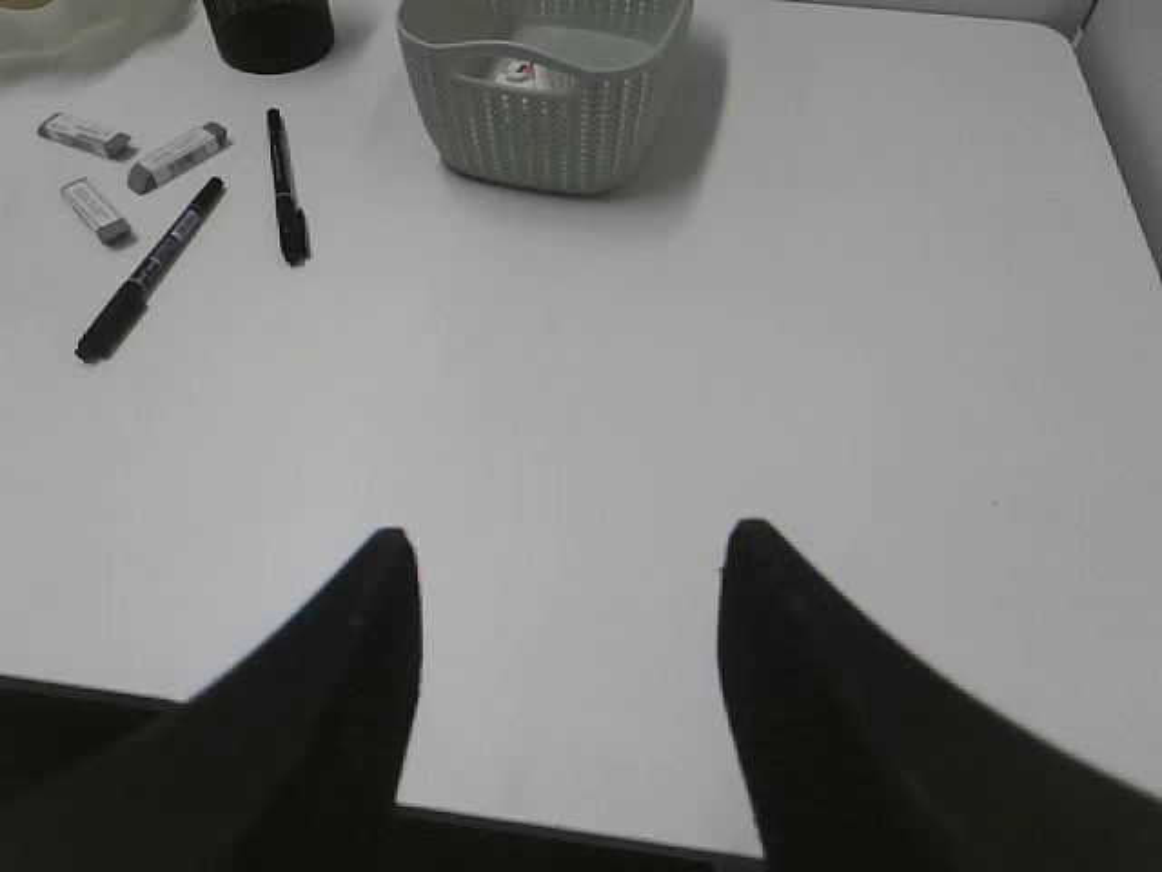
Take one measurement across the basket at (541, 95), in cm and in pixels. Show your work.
Actual size ≈ 13.9 cm
Opposite edges: (414, 97), (669, 97)
Apparent size = 669 - 414 = 255 px
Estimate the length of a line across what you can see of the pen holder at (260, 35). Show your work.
Actual size ≈ 7.4 cm
Opposite edges: (215, 37), (333, 37)
Apparent size = 333 - 215 = 118 px
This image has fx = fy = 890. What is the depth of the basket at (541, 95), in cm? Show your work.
Depth = focal length · actual size / apparent size = 890 · 13.9 / 255 = 48.5 cm
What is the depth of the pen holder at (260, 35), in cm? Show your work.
Depth = focal length · actual size / apparent size = 890 · 7.4 / 118 = 55.8 cm
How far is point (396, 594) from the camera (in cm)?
10.3
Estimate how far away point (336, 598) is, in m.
0.095
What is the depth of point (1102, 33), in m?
0.618
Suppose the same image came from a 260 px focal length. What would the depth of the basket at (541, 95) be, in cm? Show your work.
Depth = focal length · actual size / apparent size = 260 · 13.9 / 255 = 14.2 cm
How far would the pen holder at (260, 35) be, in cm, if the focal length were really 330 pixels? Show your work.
Depth = focal length · actual size / apparent size = 330 · 7.4 / 118 = 20.7 cm
